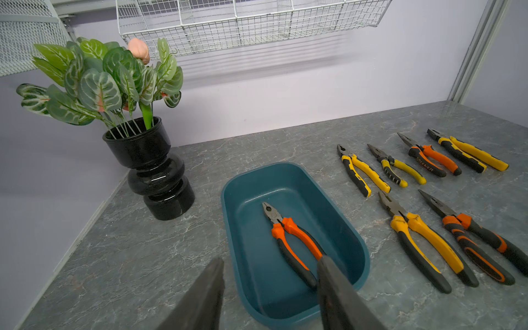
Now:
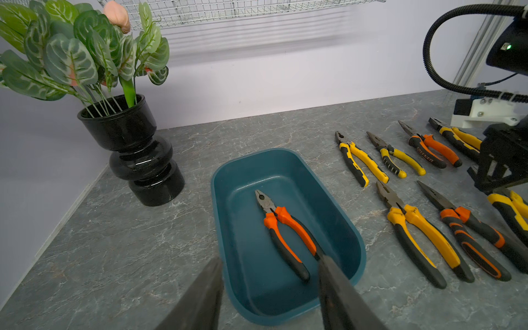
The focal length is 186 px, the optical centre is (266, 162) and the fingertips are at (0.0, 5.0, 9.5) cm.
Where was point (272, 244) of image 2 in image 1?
[280, 253]
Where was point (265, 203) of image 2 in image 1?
[272, 215]
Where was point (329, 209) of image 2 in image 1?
[334, 218]
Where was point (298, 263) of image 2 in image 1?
[306, 271]
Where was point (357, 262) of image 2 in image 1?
[361, 269]
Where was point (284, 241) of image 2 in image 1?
[291, 250]
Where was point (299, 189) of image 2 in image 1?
[305, 201]
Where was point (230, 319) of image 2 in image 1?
[242, 326]
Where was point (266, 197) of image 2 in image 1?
[273, 208]
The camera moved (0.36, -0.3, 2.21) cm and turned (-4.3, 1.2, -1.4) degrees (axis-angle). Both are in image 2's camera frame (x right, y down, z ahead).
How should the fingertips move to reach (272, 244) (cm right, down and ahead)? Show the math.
Same point in image 1: (280, 253)
Lens distortion: small
Corrected for the turn = (280, 253) rotated by (4.3, -1.2, 1.4) degrees = (274, 236)
Parallax in y = 236 − 244 = -8 px, too small to triangulate
Estimated depth ≈ 29.1 cm
Right of the camera ≈ 0.9 cm
Down from the camera ≈ 12.0 cm
From the fingertips = (right, down, depth) − fingertips = (0.9, 12.0, 29.1) − (0.0, 5.0, 9.5) = (0.9, 7.0, 19.6) cm
Between the fingers? no
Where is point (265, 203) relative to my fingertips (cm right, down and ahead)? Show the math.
Same point in image 1: (272, 215)
Lens distortion: small
Corrected for the turn = (272, 215) rotated by (4.3, -1.2, 1.4) degrees = (267, 200)
Parallax in y = 200 − 203 = -3 px, too small to triangulate
Estimated depth ≈ 32.8 cm
Right of the camera ≈ -0.1 cm
Down from the camera ≈ 6.9 cm
From the fingertips = (right, down, depth) − fingertips = (-0.1, 6.9, 32.8) − (0.0, 5.0, 9.5) = (-0.1, 1.9, 23.3) cm
Between the fingers? no
